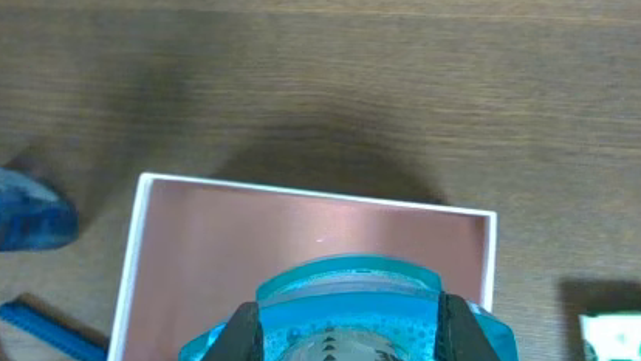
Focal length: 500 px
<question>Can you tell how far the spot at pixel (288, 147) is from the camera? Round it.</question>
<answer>37cm</answer>
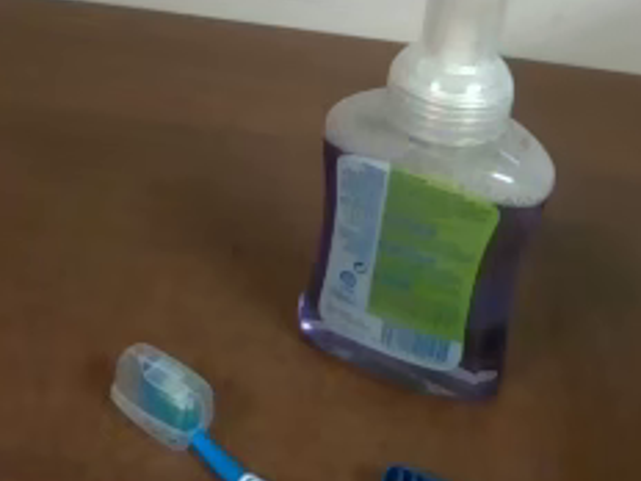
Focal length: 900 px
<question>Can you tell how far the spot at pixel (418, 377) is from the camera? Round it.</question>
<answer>34cm</answer>
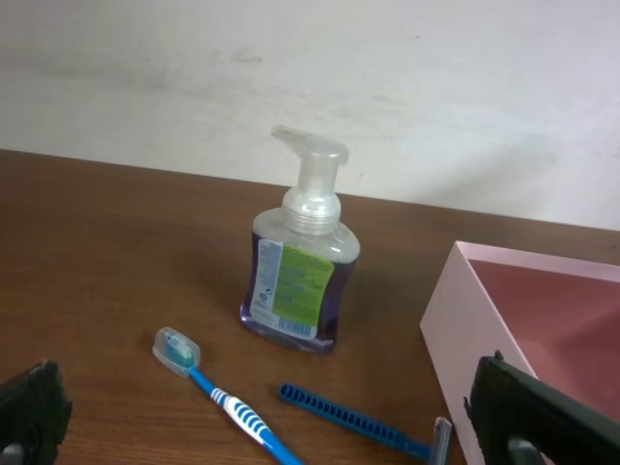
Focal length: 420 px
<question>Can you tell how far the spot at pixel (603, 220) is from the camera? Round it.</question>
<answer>70cm</answer>
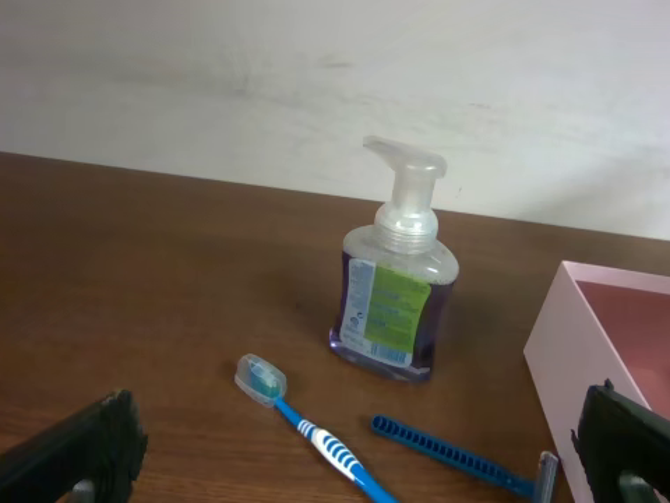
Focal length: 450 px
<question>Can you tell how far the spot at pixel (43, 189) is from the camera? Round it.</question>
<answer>56cm</answer>
